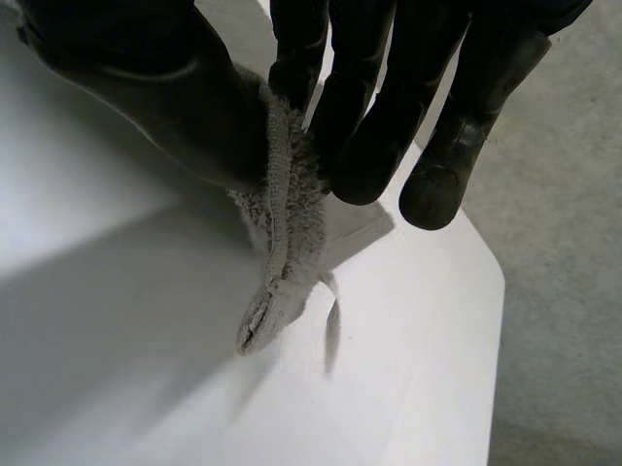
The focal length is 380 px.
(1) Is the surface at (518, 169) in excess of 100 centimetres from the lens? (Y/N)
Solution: N.
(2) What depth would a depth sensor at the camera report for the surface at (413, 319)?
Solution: ~40.5 centimetres.
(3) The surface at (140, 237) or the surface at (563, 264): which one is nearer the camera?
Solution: The surface at (140, 237).
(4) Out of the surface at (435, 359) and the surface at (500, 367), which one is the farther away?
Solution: The surface at (500, 367).
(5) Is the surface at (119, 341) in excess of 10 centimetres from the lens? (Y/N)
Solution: Y.
